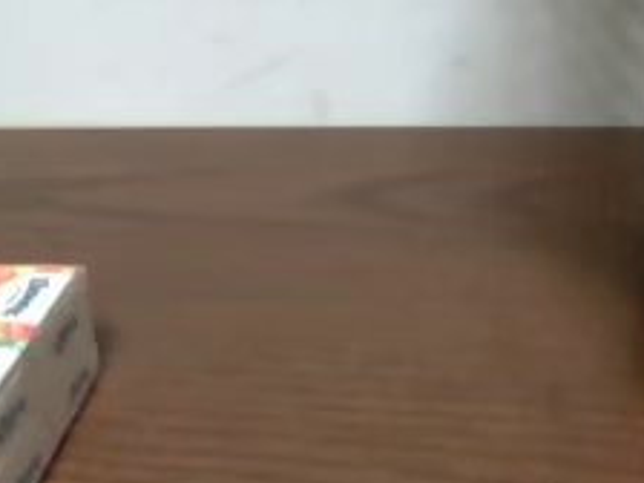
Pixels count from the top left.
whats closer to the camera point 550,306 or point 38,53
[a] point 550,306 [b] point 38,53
a
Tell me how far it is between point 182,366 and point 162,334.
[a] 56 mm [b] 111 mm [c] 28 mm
c
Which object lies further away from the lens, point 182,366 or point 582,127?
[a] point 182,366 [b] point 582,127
b
